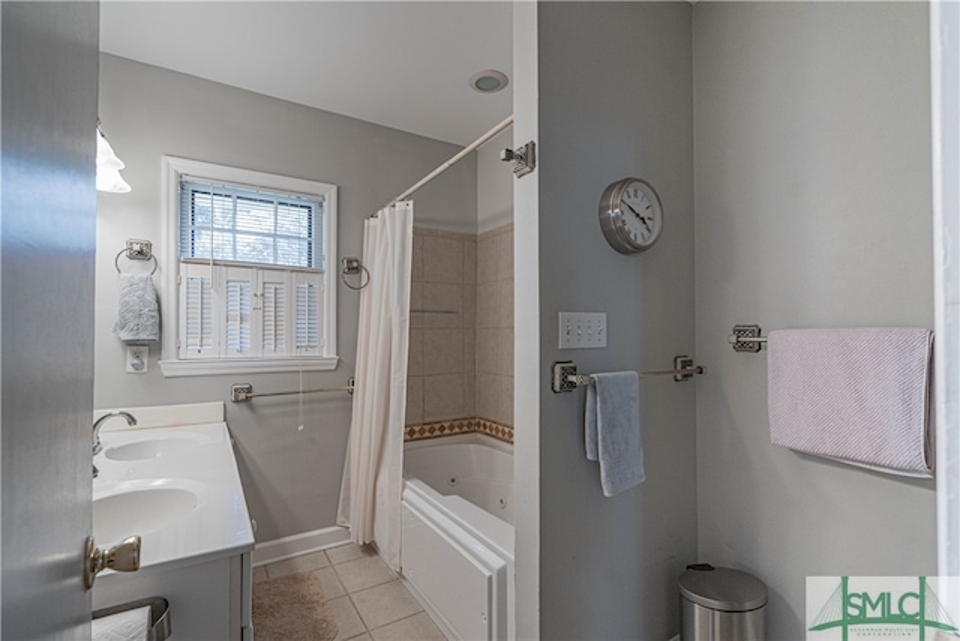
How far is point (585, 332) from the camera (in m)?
1.396
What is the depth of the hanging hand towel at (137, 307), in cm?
204.3
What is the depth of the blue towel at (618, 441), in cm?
137.7
